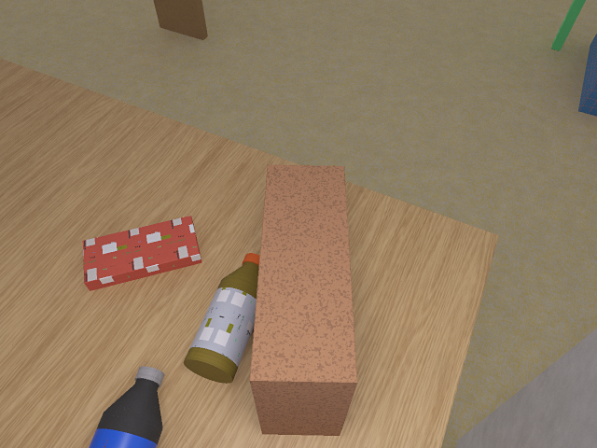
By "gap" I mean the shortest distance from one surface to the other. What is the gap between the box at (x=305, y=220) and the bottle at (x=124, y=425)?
10.5 cm
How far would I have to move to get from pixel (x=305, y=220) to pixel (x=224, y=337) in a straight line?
17.0 cm
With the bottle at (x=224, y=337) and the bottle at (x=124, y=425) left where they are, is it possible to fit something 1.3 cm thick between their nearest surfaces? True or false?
True
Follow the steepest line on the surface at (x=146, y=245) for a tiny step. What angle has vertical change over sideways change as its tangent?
0°
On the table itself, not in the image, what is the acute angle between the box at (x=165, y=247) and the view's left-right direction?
18°
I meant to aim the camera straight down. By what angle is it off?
37°
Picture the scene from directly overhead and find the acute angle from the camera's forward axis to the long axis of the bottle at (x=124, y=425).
9°
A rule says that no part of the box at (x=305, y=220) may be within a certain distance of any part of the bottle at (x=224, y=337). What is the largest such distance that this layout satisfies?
0.5 cm
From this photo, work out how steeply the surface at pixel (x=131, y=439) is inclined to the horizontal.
28°
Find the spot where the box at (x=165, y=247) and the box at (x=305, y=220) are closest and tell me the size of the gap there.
10.0 cm
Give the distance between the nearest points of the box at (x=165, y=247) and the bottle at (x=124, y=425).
14.4 cm
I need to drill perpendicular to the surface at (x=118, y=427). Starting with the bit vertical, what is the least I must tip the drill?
1°
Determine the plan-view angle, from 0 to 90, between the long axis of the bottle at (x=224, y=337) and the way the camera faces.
16°
